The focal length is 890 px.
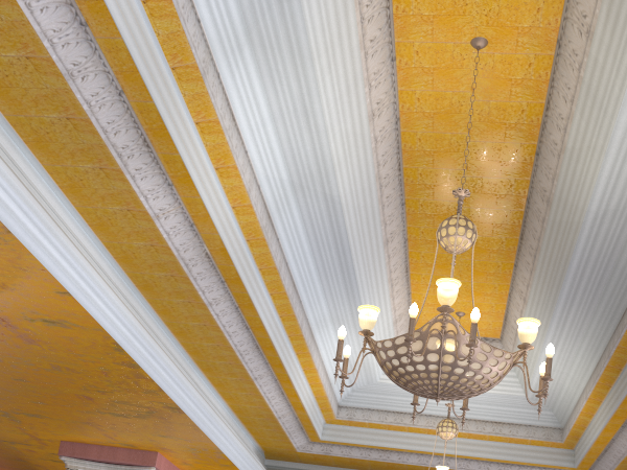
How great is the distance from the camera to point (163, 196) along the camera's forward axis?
5092 mm

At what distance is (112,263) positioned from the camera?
5.89 meters

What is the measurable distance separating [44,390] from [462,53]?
402 cm

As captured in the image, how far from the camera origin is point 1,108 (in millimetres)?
4390

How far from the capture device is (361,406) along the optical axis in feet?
32.4

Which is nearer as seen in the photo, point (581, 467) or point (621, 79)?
point (621, 79)

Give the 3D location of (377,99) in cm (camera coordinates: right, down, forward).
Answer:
(38, -78, 568)

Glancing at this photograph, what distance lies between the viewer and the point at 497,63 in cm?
545

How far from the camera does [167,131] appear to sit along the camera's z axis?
15.0ft

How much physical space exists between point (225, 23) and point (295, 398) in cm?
474

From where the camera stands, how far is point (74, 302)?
5.02m

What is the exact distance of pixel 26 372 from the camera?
655 cm

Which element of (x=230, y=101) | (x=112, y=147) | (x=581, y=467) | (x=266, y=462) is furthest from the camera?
(x=266, y=462)

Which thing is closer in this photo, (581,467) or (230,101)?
(230,101)

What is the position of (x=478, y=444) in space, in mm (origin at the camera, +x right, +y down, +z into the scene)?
(1817, 2285, 9663)

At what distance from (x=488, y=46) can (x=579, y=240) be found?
1.55 m

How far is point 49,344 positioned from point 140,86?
7.47 ft

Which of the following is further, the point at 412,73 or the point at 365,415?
the point at 365,415

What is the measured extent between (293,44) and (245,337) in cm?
289

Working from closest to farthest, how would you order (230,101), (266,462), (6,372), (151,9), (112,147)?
1. (151,9)
2. (112,147)
3. (230,101)
4. (6,372)
5. (266,462)

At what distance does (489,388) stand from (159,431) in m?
4.15

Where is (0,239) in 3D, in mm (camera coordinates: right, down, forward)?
(-1516, 25, 4369)

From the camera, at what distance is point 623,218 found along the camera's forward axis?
5.77 m
